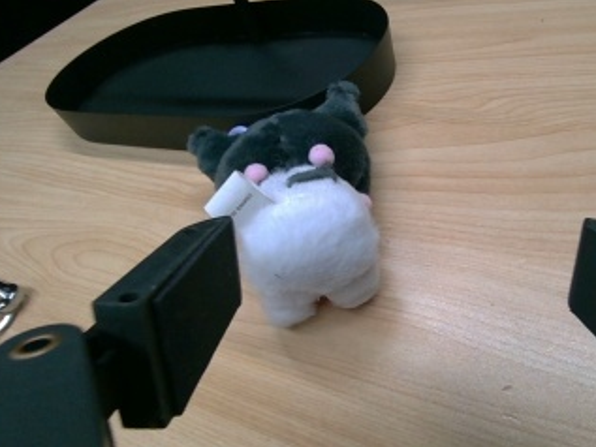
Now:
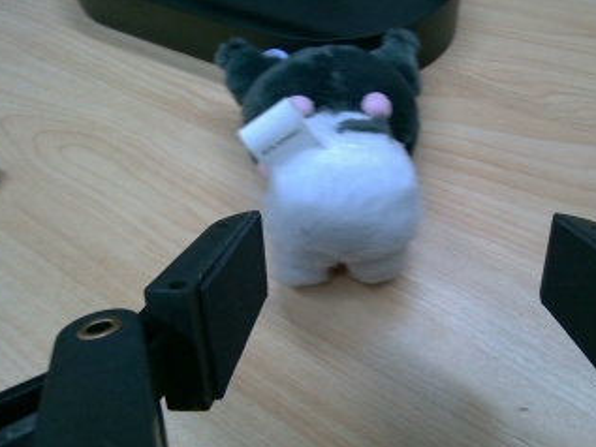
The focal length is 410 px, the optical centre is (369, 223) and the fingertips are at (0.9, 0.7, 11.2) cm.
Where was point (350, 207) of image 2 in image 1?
[309, 246]
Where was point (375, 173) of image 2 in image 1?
[323, 213]
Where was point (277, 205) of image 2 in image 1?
[250, 260]
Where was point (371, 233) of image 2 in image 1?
[334, 264]
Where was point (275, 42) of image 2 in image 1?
[237, 120]
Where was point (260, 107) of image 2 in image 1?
[222, 182]
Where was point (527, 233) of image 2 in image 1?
[486, 230]
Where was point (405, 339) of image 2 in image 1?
[392, 350]
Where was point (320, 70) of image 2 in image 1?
[269, 137]
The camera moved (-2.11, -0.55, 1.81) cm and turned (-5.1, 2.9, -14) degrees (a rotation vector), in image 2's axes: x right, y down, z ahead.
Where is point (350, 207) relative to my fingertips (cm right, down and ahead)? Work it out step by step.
In image 1: (309, 246)
Lens distortion: small
Without the rotation = (309, 246) rotated by (5.1, -2.9, 14) degrees = (288, 192)
Disparity in x = 288 - 350 = -62 px
Pixels from centre = 288 - 369 = -81 px
Depth = (focal length · move right - pixels from centre · move ahead) / disparity = (410 · (-2.11) - (-81) · 1.81) / (-62) = (-865.1 - (-146.61)) / (-62) = -718.49 / (-62) = 11.6 cm
Right of the camera = (x - centre x) · depth / focal length = (350 - 369) · 11.6 / 410 = -0.5 cm
Down from the camera = (y - centre y) · depth / focal length = (207 - 223) · 11.6 / 410 = -0.5 cm
Offset = (right, down, depth) - fingertips = (-0.5, -0.5, 11.6) - (0.9, 0.7, 11.2) = (-1.4, -1.2, 0.4) cm
Between the fingers? maybe
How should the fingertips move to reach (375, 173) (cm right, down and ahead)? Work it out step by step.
In image 1: (323, 213)
Lens distortion: small
Without the rotation = (323, 213) rotated by (5.1, -2.9, 14) degrees = (310, 163)
Disparity in x = 310 - 375 = -65 px
Pixels from centre = 310 - 369 = -59 px
Depth = (focal length · move right - pixels from centre · move ahead) / disparity = (410 · (-2.11) - (-59) · 1.81) / (-65) = (-865.1 - (-106.79)) / (-65) = -758.31 / (-65) = 11.7 cm
Right of the camera = (x - centre x) · depth / focal length = (375 - 369) · 11.7 / 410 = 0.2 cm
Down from the camera = (y - centre y) · depth / focal length = (173 - 223) · 11.7 / 410 = -1.4 cm
Offset = (right, down, depth) - fingertips = (0.2, -1.4, 11.7) - (0.9, 0.7, 11.2) = (-0.7, -2.1, 0.5) cm
Between the fingers? no
